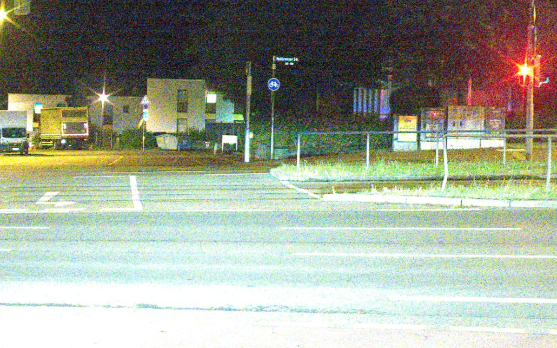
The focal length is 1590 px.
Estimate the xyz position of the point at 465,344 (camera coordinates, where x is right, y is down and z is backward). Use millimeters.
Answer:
(1288, 1165, -11084)

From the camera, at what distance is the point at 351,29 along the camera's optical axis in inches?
2290

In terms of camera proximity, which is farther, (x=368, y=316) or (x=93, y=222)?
(x=93, y=222)

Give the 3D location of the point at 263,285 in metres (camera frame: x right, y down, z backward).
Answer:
(-0.13, 1.00, -14.41)

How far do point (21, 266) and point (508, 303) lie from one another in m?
4.93

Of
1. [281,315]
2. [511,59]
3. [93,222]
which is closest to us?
[281,315]

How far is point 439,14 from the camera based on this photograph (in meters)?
51.3

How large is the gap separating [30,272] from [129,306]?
2725 millimetres

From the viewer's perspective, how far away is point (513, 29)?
182 ft

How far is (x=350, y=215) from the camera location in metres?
22.7

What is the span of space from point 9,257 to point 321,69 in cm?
4330

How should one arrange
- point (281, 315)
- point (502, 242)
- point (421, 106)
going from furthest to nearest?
point (421, 106)
point (502, 242)
point (281, 315)

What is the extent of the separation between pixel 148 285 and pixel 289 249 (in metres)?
4.07

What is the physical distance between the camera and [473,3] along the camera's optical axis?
5181 cm

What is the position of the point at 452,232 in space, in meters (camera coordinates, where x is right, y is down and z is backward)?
(2.19, 0.73, -20.17)

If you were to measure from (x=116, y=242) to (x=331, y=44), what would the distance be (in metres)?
39.7

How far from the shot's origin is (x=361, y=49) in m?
58.0

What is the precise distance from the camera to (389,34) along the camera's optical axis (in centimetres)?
5598

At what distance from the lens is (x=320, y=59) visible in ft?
190

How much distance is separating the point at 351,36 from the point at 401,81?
6183mm

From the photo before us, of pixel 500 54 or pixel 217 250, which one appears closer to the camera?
pixel 217 250

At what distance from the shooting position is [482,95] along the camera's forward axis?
2499 inches

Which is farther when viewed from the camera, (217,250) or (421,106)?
(421,106)
